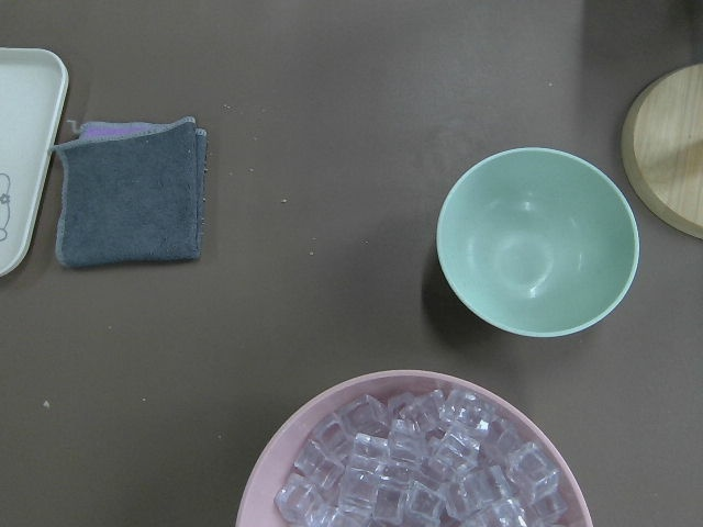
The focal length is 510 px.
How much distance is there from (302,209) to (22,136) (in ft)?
0.90

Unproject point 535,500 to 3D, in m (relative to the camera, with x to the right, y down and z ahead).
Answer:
(0.106, 0.139, 0.295)

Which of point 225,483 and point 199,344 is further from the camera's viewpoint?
point 199,344

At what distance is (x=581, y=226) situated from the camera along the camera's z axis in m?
0.38

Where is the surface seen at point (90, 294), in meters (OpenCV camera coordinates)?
(-0.223, 0.028, 0.431)

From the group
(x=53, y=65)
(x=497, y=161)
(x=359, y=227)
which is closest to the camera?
(x=497, y=161)

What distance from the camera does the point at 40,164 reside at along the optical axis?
1.504 ft

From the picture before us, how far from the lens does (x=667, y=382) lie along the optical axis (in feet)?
1.23

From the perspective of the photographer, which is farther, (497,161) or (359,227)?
(359,227)

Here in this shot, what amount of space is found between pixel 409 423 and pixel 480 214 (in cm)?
16.6

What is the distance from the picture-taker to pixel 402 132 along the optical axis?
1.435 feet

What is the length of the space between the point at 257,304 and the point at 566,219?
25.1 cm

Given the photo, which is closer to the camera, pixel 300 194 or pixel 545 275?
pixel 545 275

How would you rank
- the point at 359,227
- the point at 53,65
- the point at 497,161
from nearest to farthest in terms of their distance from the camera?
the point at 497,161 → the point at 359,227 → the point at 53,65

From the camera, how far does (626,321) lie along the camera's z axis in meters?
0.39

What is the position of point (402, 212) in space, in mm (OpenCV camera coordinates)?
(41, -41, 422)

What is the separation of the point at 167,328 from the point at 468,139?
0.30 m

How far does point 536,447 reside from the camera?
29.2cm

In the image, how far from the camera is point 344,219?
0.43 meters

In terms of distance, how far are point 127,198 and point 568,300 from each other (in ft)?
1.21

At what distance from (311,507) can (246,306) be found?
0.532ft

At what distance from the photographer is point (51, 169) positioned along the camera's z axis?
461mm

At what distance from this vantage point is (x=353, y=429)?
13.22 inches
